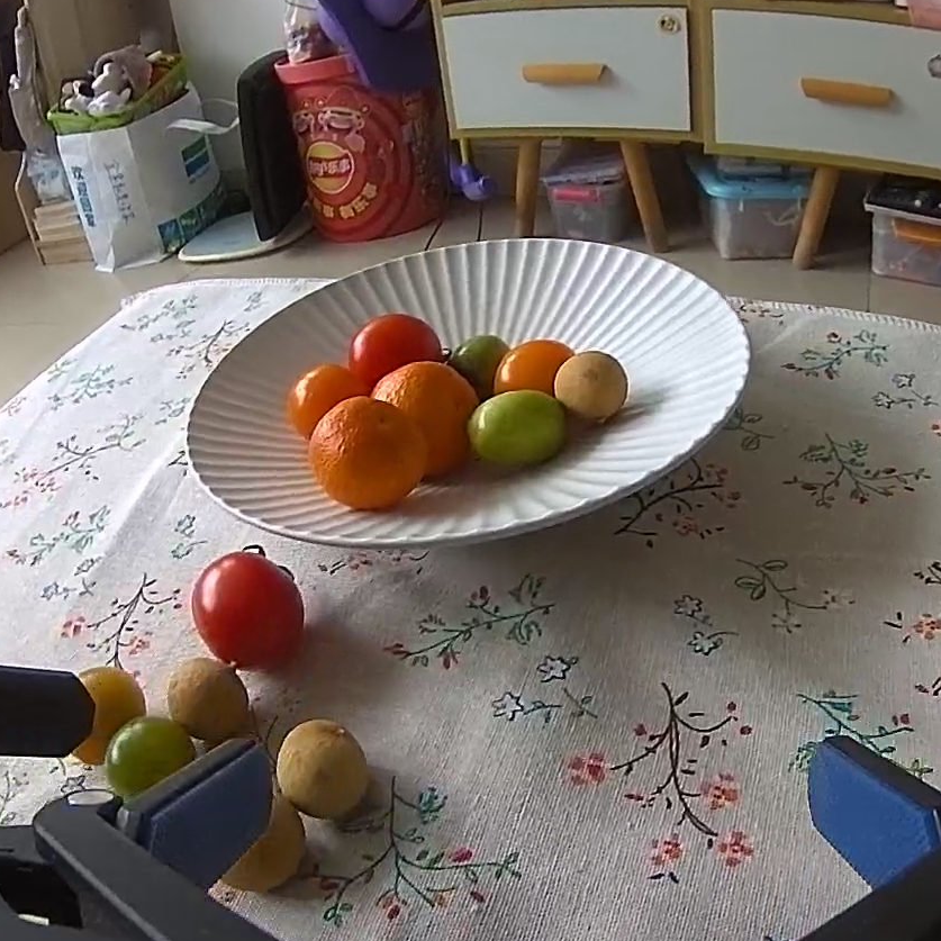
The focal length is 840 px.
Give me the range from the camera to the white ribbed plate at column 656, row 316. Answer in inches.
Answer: 12.6 in
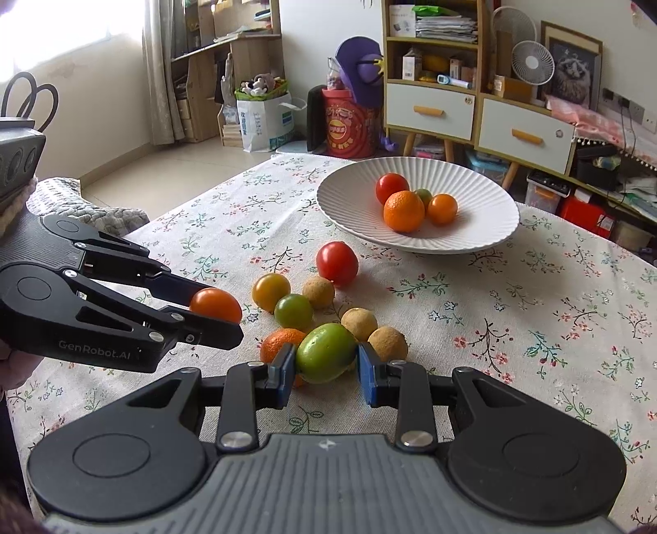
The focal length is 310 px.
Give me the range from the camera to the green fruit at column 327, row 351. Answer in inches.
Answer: 5.3 in
